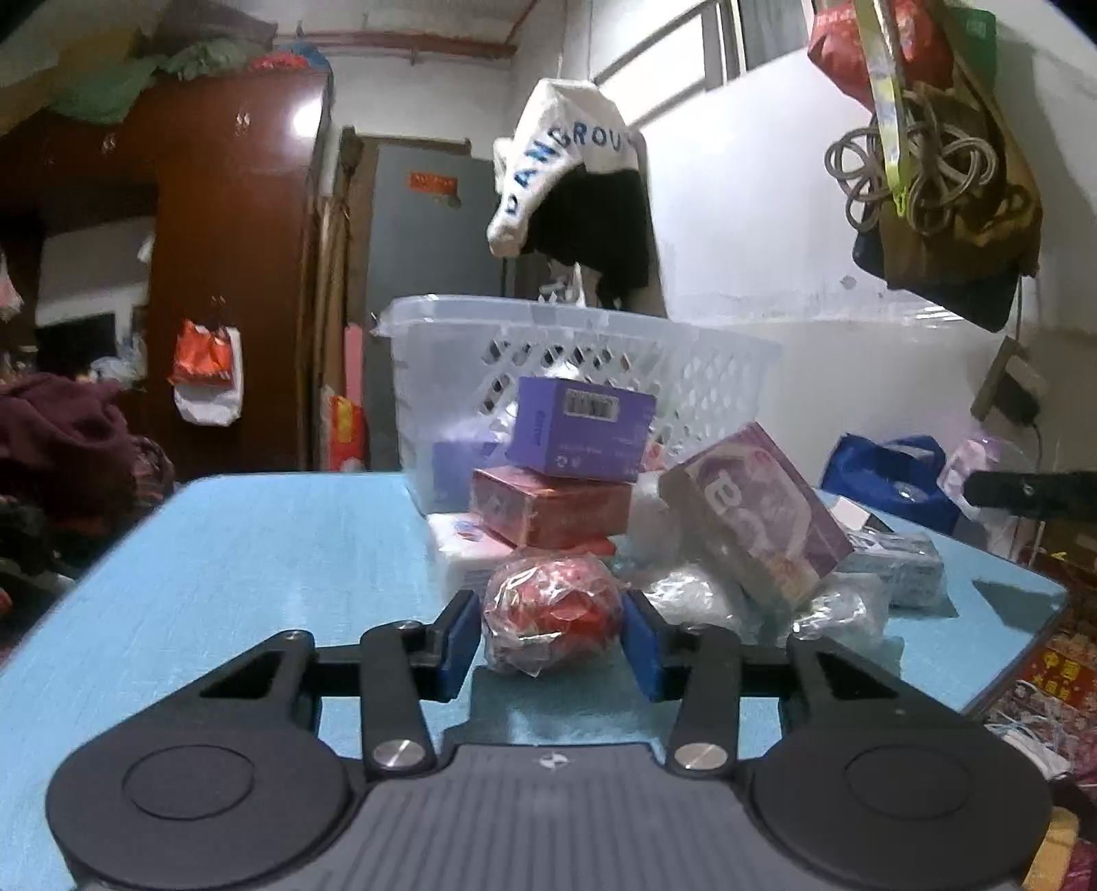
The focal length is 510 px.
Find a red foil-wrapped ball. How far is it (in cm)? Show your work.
Pixel: (552, 614)
Endpoints: (482, 612), (620, 612)
Apparent size = 620 - 482 = 138 px
True size ≈ 3.8 cm
Depth = focal length * true size / apparent size = 510 * 3.8 / 138 = 14.0 cm
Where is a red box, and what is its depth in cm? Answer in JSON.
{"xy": [549, 508], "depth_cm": 19.5}
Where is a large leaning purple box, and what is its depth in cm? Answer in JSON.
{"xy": [755, 515], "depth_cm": 17.6}
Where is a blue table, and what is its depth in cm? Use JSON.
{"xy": [240, 549], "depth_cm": 23.7}
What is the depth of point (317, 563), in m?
0.233
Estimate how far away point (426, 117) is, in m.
2.429
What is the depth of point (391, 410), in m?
2.640
